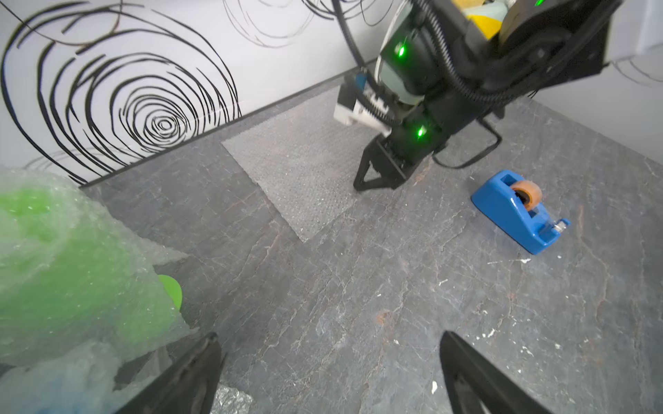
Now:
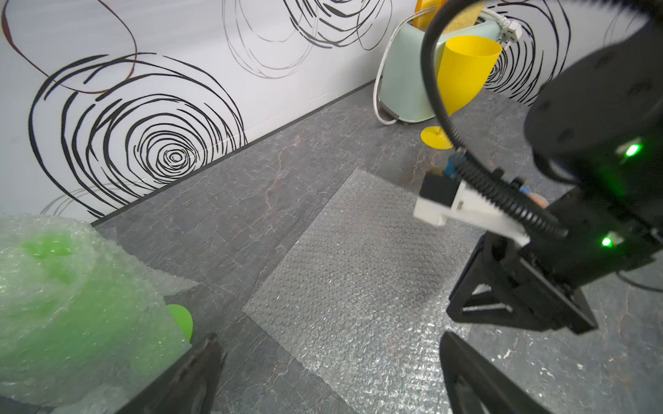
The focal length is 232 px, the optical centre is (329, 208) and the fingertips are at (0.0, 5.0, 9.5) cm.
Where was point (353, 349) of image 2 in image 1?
[342, 324]
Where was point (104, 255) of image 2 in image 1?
[88, 214]
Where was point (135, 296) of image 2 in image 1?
[122, 260]
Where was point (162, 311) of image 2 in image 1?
[150, 278]
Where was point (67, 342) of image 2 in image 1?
[48, 301]
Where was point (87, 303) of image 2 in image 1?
[70, 262]
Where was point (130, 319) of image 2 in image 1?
[117, 284]
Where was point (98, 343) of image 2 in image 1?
[82, 305]
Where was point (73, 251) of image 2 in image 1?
[53, 208]
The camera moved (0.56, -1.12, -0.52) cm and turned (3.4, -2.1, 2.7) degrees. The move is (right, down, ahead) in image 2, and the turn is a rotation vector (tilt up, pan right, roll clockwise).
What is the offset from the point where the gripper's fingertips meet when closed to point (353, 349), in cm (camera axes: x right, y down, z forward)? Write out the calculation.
Match in image 1: (342, 324)
Lens distortion: small
With the camera's turn undone = (342, 324) rotated by (-3.4, 2.1, -2.7) degrees = (357, 341)
Shift in y = 341 - 349 = -8 px, too small to triangulate
Depth by eye ≈ 28.0 cm
Right of the camera ≈ 2.9 cm
Down from the camera ≈ 16.0 cm
From the fingertips = (right, down, depth) - fingertips = (2.9, 16.0, 28.0) - (0.0, 5.0, 9.5) = (2.9, 11.0, 18.5) cm
Between the fingers? no
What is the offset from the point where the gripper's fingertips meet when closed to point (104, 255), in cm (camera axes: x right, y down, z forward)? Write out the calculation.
Match in image 1: (88, 214)
Lens distortion: small, but non-square pixels can throw off triangulation
Depth by eye ≈ 17.4 cm
Right of the camera ≈ -16.9 cm
Down from the camera ≈ 3.3 cm
From the fingertips = (right, down, depth) - fingertips = (-16.9, 3.3, 17.4) - (0.0, 5.0, 9.5) = (-16.9, -1.7, 7.9) cm
Between the fingers? no
